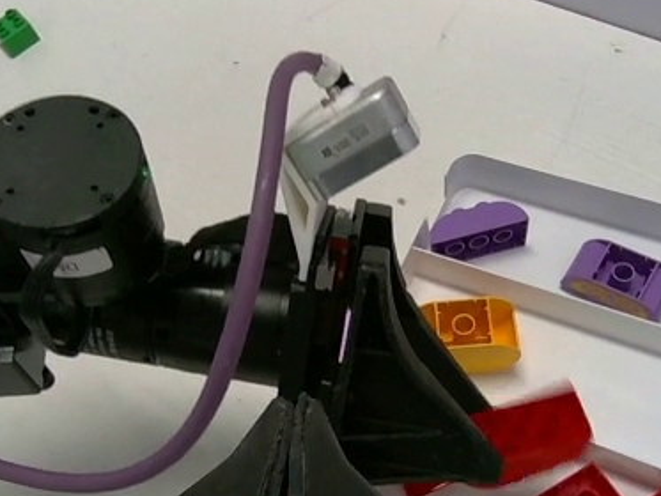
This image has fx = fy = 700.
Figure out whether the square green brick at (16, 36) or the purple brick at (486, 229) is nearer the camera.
The purple brick.
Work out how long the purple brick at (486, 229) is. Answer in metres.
0.062 m.
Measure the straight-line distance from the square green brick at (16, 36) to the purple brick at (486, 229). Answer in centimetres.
48.3 cm.
